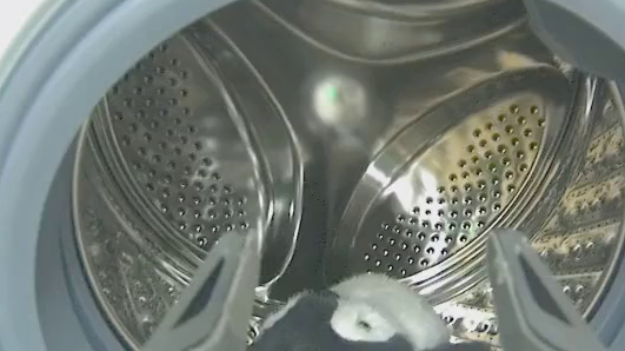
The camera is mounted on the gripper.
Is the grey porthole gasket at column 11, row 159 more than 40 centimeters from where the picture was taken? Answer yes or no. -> No.
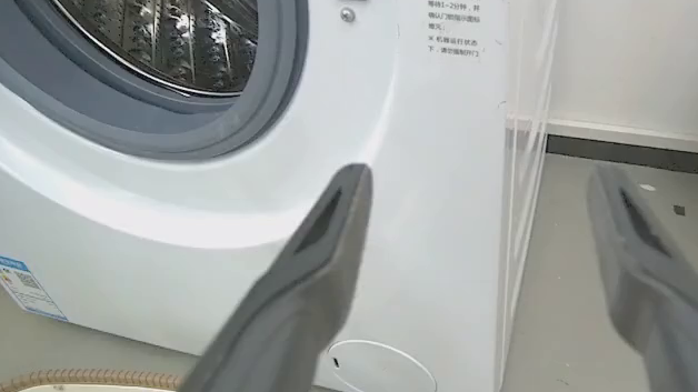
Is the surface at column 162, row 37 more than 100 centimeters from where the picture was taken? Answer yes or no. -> No.
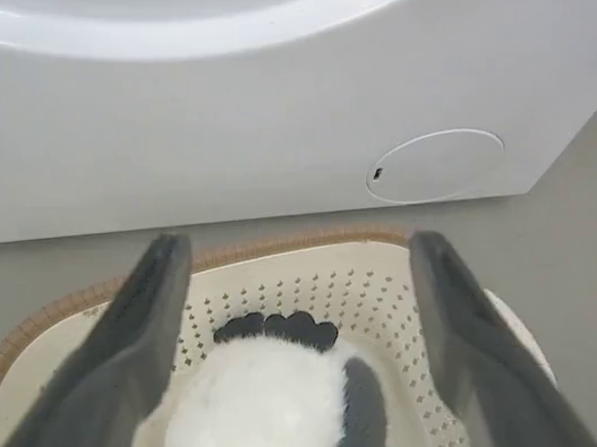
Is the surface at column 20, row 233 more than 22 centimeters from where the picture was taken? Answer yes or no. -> Yes.
